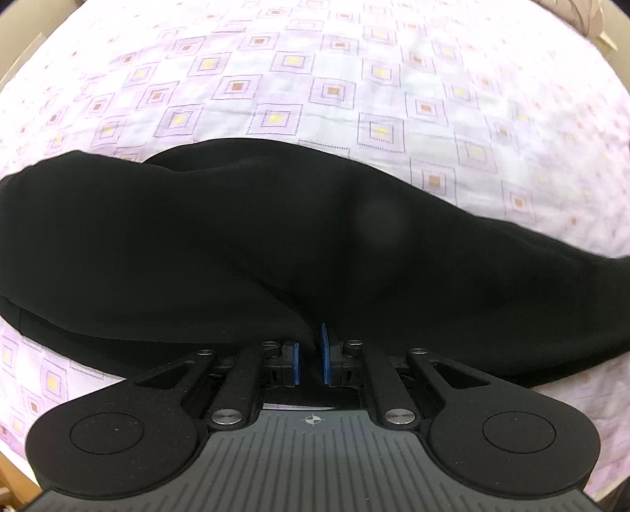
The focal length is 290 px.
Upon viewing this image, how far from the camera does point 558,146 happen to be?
0.207m

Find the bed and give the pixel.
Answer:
(354, 79)
